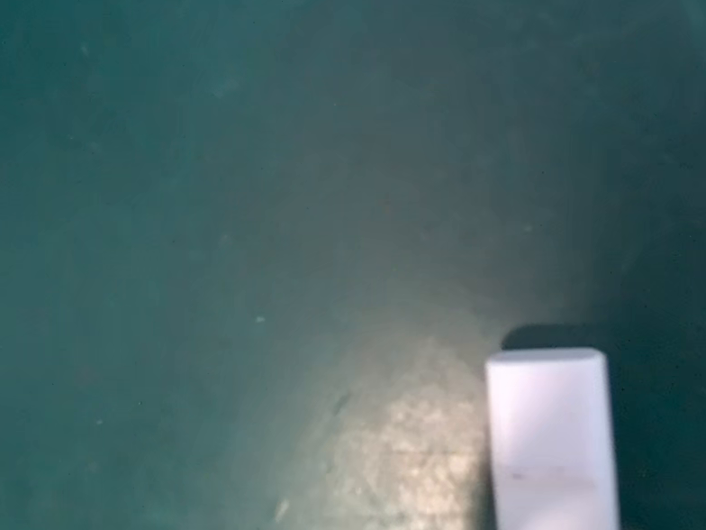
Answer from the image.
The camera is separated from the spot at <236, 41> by 0.116 m.
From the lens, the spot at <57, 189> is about 0.133 m away.
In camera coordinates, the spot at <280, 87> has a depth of 0.113 m.
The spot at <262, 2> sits 0.113 m from the camera.
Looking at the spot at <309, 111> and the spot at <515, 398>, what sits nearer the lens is the spot at <515, 398>.
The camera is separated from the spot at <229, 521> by 0.125 m.
